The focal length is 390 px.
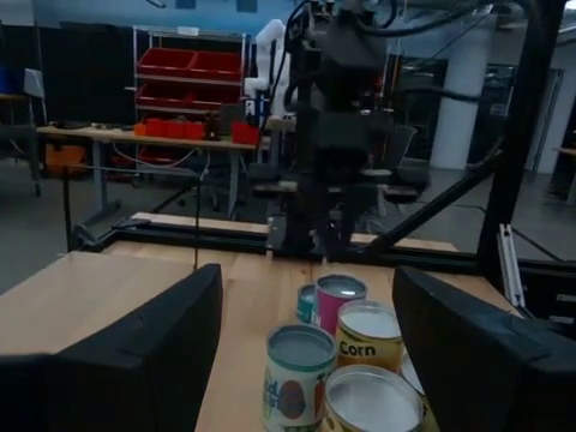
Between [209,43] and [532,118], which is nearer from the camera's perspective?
[532,118]

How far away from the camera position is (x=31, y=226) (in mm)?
2990

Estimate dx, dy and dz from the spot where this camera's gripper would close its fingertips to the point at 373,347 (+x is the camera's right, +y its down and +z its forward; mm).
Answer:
(67, 96, 232)

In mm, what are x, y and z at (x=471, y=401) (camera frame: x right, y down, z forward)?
(35, 35, 73)

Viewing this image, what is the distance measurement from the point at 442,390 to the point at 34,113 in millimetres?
4328

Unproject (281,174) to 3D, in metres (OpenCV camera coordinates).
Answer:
(-0.007, -0.041, 0.389)

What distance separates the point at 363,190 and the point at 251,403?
9.40 inches

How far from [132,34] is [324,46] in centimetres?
407.3

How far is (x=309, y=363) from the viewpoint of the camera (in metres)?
0.324

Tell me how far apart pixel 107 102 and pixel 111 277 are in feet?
12.108

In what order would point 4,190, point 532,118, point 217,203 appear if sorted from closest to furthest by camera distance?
1. point 532,118
2. point 217,203
3. point 4,190

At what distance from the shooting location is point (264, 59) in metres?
2.459

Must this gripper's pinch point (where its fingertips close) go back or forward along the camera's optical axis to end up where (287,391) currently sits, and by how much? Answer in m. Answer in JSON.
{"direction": "forward", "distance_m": 0.217}

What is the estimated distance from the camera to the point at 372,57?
0.344 metres

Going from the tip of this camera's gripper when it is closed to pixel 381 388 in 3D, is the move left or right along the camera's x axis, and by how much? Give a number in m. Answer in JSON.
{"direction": "right", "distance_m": 0.060}

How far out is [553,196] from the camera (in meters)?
4.657

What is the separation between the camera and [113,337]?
0.063 meters

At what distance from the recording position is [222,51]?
12.463 ft

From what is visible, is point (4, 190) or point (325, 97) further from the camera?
point (4, 190)

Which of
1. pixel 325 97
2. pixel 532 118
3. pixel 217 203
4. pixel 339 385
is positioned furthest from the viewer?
pixel 217 203

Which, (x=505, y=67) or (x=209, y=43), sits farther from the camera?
(x=505, y=67)

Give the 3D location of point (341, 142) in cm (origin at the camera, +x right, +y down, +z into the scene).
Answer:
(4.6, -6.4, 33.7)

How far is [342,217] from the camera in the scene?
14.81 inches

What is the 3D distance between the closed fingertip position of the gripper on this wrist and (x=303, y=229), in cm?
64.5

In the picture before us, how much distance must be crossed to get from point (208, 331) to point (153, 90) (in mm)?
4041

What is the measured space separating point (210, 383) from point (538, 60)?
2.210 feet

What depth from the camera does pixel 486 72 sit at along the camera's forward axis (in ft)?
16.812
